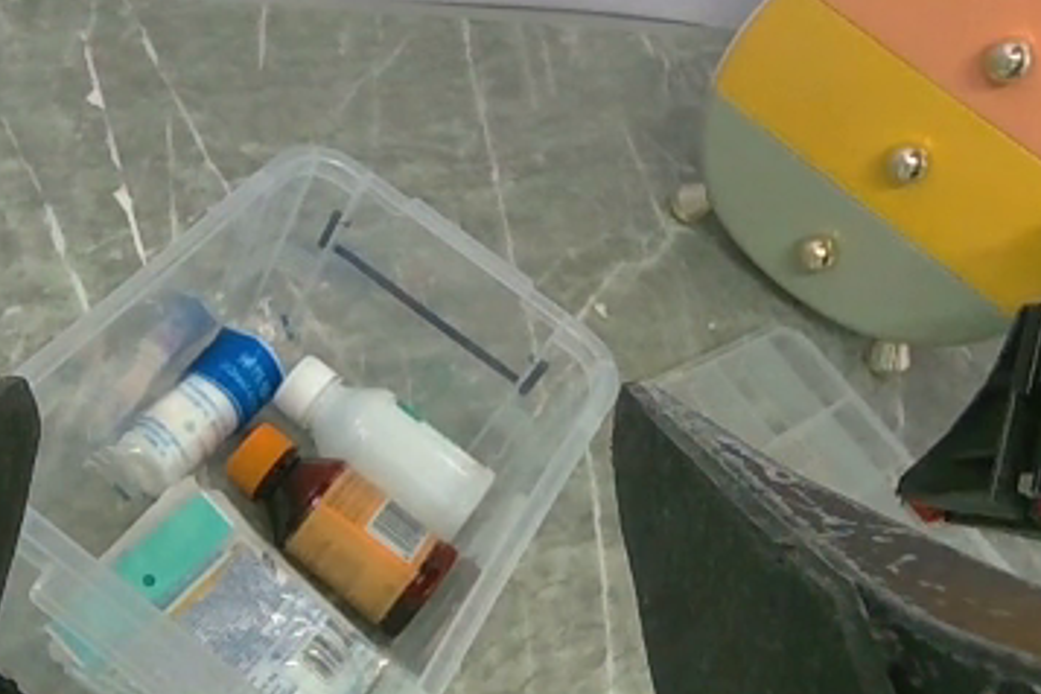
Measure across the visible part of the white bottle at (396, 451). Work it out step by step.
Physical size ≈ 9.9 cm
Endpoints: (286, 377), (474, 504)
Apparent size = √((474 − 286)² + (504 − 377)²) = 227 px
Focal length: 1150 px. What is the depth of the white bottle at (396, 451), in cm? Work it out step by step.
Depth = focal length × physical size ÷ apparent size = 1150 × 9.9 ÷ 227 = 50.2 cm
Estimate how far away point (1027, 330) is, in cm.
54.4
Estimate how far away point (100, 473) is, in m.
0.468
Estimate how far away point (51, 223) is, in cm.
55.8
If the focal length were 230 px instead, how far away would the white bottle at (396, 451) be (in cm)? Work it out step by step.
Depth = focal length × physical size ÷ apparent size = 230 × 9.9 ÷ 227 = 10.0 cm
